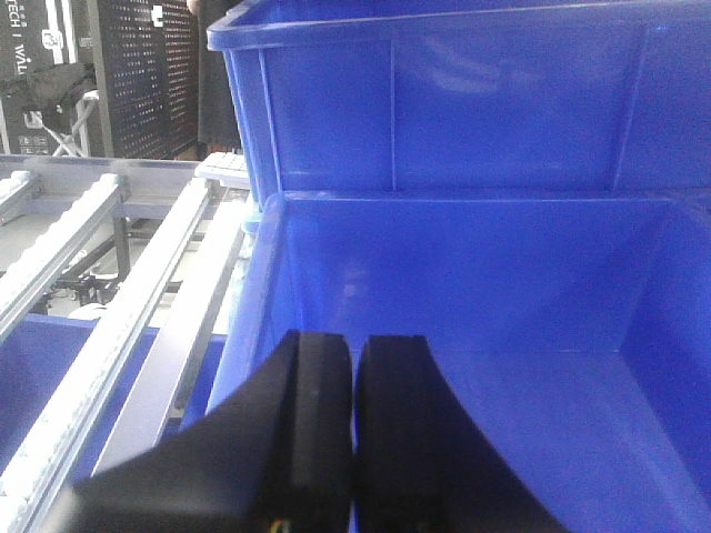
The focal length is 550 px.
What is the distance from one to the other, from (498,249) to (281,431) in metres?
0.41

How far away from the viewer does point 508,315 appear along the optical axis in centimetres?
49.8

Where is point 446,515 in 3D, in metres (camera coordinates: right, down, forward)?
(0.012, 0.032, 0.065)

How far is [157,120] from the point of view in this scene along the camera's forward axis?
2.09 metres

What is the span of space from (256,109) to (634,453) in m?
0.40

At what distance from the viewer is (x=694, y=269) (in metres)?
0.41

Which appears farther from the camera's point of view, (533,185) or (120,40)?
(120,40)

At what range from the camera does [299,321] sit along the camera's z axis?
19.19 inches

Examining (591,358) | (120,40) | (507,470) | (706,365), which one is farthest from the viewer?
(120,40)

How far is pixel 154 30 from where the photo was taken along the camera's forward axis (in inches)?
78.69

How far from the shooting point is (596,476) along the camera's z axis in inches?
16.21

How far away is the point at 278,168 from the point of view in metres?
0.46

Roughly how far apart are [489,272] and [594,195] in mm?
104

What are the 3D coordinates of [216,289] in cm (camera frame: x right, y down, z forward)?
(-13.8, 5.4, 60.2)

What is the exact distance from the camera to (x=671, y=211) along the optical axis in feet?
1.43

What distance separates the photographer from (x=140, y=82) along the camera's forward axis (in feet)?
6.42

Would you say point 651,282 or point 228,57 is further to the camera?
point 651,282

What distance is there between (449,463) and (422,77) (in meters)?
0.37

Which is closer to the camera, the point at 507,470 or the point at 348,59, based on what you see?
the point at 507,470

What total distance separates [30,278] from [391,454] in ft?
2.25

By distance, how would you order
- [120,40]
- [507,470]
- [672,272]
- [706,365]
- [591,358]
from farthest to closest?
[120,40]
[591,358]
[672,272]
[706,365]
[507,470]

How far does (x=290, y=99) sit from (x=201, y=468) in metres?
0.39

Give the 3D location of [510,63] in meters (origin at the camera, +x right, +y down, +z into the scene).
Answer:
(0.125, -0.130, 0.405)
